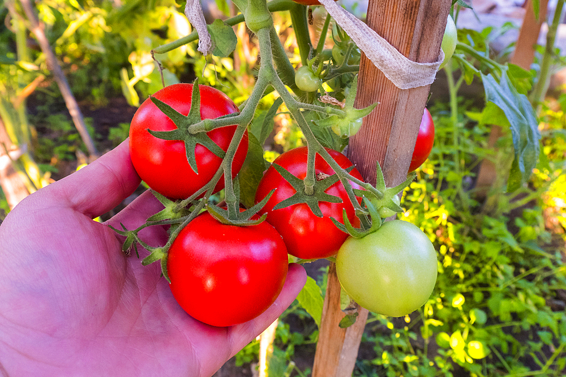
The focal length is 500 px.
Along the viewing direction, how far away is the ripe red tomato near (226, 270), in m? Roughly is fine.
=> 0.27m.
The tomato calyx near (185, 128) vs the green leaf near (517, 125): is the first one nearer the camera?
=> Yes.
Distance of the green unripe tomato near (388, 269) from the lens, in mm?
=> 256mm.
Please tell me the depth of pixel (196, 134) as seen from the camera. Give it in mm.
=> 266mm.
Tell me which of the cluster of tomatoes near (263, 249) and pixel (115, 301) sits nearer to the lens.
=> The cluster of tomatoes near (263, 249).
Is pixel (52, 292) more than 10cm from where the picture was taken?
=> Yes.
